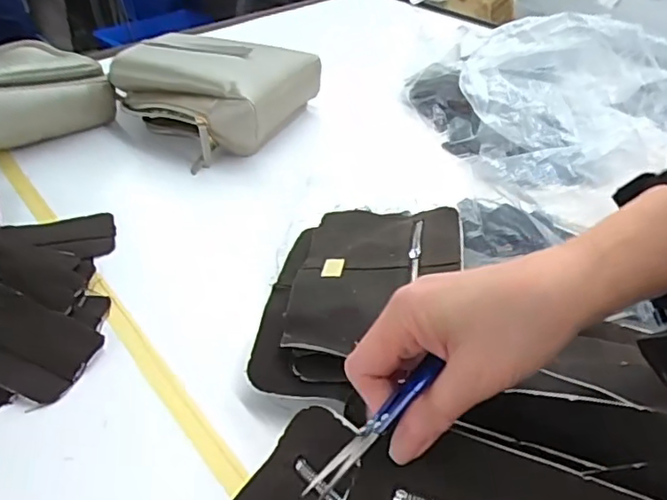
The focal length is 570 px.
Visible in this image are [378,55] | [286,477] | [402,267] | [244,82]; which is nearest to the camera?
[286,477]

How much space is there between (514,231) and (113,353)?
0.333 metres

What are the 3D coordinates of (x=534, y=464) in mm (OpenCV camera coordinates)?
(93, 99, 264)

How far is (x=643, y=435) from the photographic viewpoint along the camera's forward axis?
0.287 metres

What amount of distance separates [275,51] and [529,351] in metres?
0.567

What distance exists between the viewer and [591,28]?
514mm

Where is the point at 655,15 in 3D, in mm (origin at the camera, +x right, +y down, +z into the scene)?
(587, -428, 1043)

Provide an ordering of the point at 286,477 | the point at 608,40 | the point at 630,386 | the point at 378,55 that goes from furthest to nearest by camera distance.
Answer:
the point at 378,55, the point at 608,40, the point at 630,386, the point at 286,477

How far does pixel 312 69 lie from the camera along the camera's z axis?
719 millimetres

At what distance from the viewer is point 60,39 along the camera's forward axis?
1.507 metres

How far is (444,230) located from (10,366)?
361 mm

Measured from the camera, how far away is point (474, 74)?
1.608 ft

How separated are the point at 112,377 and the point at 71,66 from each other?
1.449 ft

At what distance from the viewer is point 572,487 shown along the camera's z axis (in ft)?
0.844

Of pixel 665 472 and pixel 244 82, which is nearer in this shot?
pixel 665 472

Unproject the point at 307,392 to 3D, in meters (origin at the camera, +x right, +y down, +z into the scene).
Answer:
(-0.018, 0.098, 0.394)

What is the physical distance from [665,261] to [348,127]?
0.989 meters

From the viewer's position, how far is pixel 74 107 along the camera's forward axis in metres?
0.691

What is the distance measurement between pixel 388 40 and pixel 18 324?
887 millimetres

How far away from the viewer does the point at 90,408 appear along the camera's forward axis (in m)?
0.404

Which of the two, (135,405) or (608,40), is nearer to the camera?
(135,405)

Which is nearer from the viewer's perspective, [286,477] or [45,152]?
[286,477]

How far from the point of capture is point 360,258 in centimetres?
48.4
